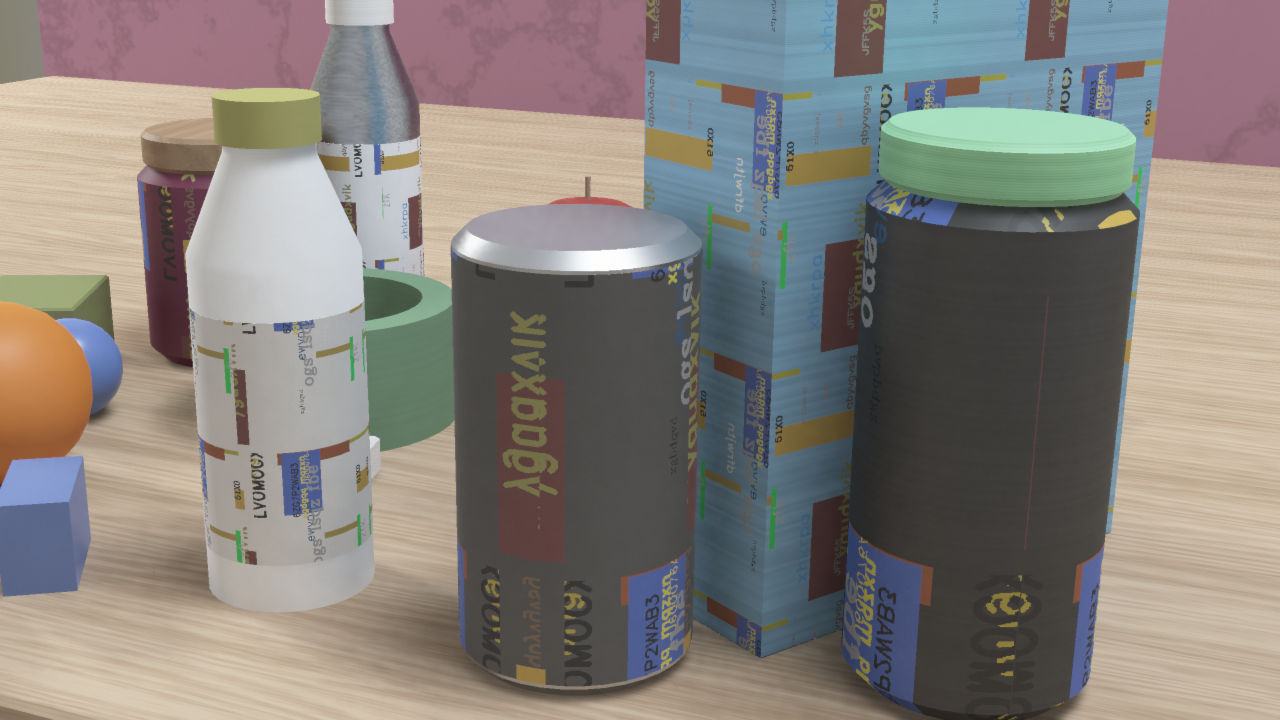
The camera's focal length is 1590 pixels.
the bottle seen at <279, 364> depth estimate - 45.0 cm.
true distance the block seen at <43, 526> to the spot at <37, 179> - 70.0 cm.
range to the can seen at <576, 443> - 40.1 cm.
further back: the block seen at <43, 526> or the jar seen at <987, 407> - The block.
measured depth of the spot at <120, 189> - 107.9 cm.
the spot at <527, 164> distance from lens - 119.1 cm.
